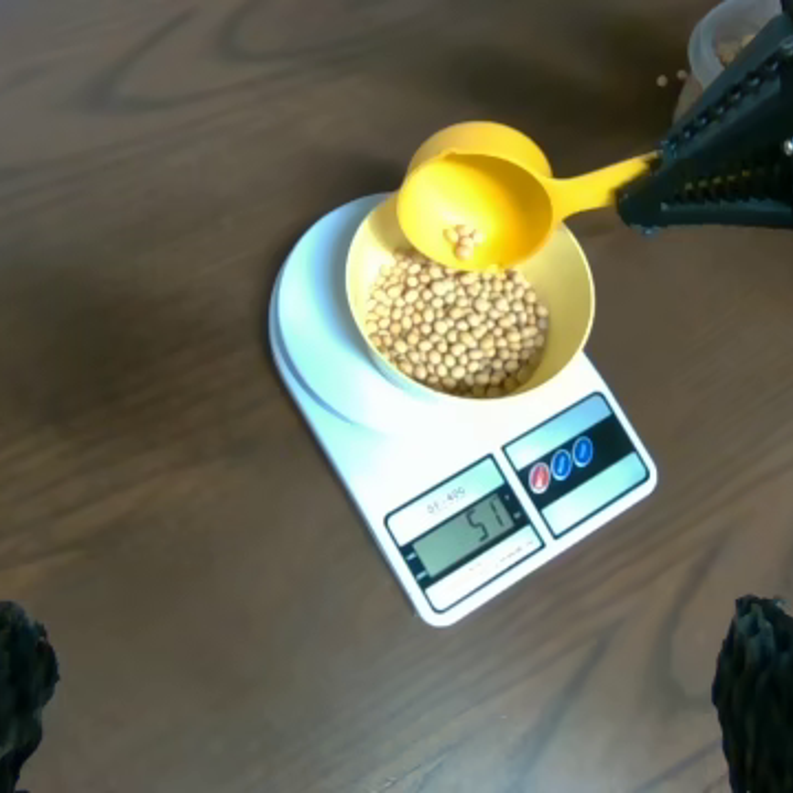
(1) How far above or below the gripper's pointing line does the bright yellow scoop near x=476, y=197 sit in the in-hand camera, in m?
Solution: up: 0.015
(2) How far do I shift left or right to line up with the white scale near x=485, y=518, in m?
Solution: right: 0.049
(3) How far must I push the gripper forward so the fingertips line up with the pale yellow bowl near x=565, y=287, in m? Number only.
Solution: 0.280
(4) How far should the hand move laterally to line up with the pale yellow bowl near x=565, y=287, in m?
Solution: right: 0.088
(5) Sideways adjustment for the bright yellow scoop near x=476, y=197, in m?
Solution: right: 0.036
